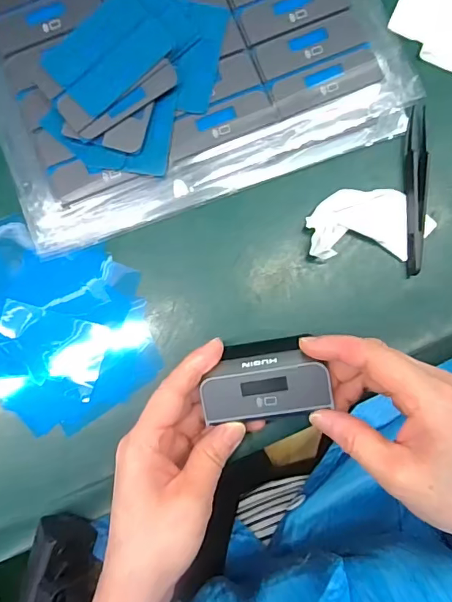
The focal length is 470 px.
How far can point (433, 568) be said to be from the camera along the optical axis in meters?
0.24

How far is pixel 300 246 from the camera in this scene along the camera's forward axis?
316 millimetres

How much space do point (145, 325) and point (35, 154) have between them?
131mm

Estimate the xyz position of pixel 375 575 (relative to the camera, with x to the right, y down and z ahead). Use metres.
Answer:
(0.079, 0.145, 0.244)

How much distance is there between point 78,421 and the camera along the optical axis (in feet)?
1.01

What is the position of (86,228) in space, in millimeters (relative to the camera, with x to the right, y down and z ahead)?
(-91, -48, 308)

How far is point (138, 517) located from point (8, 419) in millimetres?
123

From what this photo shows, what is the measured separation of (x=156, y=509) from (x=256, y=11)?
1.014 ft

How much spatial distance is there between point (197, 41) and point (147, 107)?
55 millimetres

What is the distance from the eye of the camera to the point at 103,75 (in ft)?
0.96

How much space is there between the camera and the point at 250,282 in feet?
1.03

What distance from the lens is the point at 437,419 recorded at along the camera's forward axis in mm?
224

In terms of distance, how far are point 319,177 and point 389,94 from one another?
7.0 centimetres

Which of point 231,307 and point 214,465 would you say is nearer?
point 214,465

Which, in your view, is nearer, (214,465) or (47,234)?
(214,465)

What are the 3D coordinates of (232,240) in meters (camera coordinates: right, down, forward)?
(0.004, -0.041, 0.315)

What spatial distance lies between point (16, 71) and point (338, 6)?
214mm

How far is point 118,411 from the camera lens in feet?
1.01

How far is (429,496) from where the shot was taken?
0.749 ft

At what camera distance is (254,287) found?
1.033 feet
